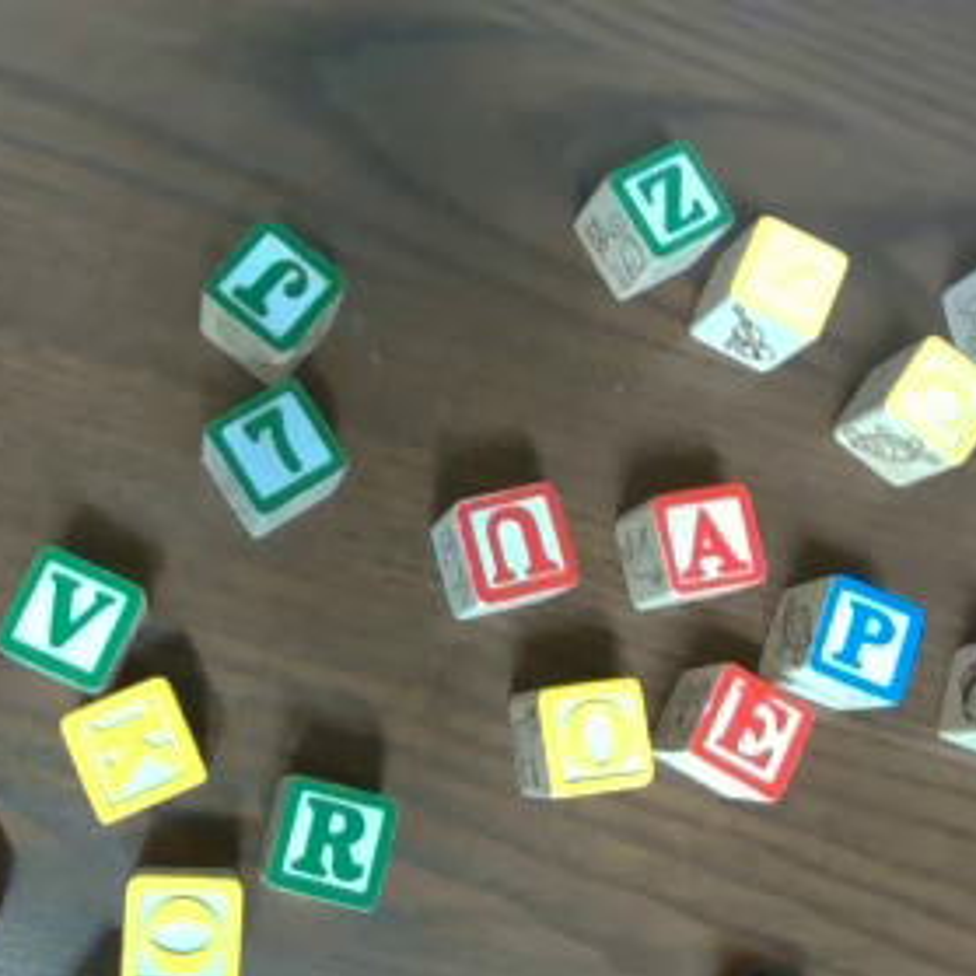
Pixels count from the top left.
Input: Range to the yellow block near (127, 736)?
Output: Depth: 29.6 cm.
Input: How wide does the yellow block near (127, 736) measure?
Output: Around 3.1 cm across.
